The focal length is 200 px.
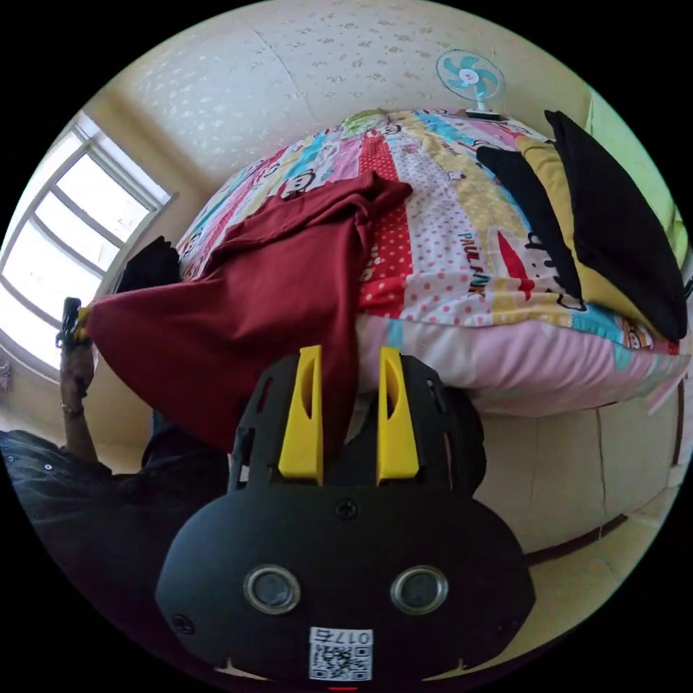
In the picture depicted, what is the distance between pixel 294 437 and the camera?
0.069 meters

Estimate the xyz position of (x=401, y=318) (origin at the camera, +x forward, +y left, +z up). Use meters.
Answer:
(0.206, -0.057, 0.038)

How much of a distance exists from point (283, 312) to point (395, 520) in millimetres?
247

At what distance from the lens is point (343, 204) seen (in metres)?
0.280

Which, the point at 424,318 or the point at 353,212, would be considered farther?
the point at 353,212

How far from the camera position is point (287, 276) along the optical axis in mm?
276

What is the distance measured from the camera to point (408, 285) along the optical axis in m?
0.205

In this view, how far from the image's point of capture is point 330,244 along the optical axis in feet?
0.906

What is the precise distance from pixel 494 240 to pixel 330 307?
24.2 centimetres

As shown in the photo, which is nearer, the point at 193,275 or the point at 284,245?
the point at 284,245

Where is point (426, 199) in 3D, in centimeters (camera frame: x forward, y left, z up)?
(27.4, -13.7, 26.7)

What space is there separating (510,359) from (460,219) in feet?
0.723

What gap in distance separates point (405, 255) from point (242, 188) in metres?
1.058

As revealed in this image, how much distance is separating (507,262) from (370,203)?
225mm

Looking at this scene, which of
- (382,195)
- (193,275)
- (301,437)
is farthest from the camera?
(193,275)

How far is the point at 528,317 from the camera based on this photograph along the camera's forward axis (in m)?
0.154

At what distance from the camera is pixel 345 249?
0.840 ft

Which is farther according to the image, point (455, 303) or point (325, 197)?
point (325, 197)

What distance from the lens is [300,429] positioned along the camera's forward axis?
7.1cm

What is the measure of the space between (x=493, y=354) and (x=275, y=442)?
20.1 cm

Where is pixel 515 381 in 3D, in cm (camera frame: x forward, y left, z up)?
(16.7, -17.5, -2.8)

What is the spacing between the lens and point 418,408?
79 millimetres

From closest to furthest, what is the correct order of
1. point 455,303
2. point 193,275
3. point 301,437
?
point 301,437
point 455,303
point 193,275
